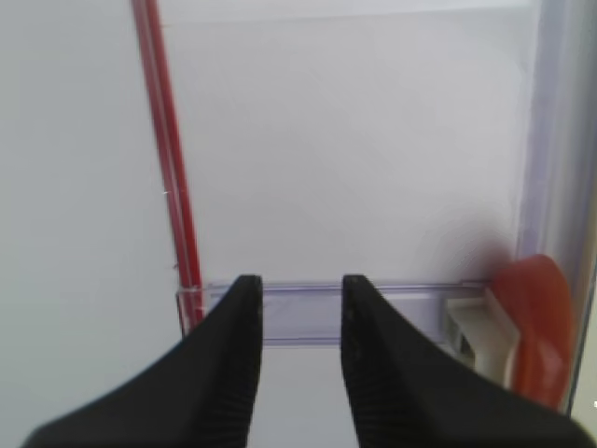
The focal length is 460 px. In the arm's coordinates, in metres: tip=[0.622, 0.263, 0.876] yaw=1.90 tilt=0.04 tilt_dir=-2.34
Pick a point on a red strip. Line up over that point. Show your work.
Red strip: at (189, 246)
Going straight down, the gripper lands at: (303, 191)
Gap right in the picture ≈ -0.057 m
Gap up in the picture ≈ -0.030 m
Picture right, in the arm's axes = (cos(yaw), sin(yaw)) = (cos(1.90), sin(1.90)) = (-0.323, 0.946)
Picture up, in the arm's axes = (-sin(yaw), cos(yaw)) = (-0.946, -0.323)
Move = gap right * picture right + gap up * picture up = -0.057 * (-0.323, 0.946) + (-0.030) * (-0.946, -0.323) = (0.047, -0.044) m
Goal = tip + move = (0.622, 0.263) + (0.047, -0.044) = (0.669, 0.219) m
Length of the move = sqrt(0.047^2 + (-0.044)^2) = 0.064 m
Lined up before moving (within 0.02 m)? 0.064 >= 0.02, so no
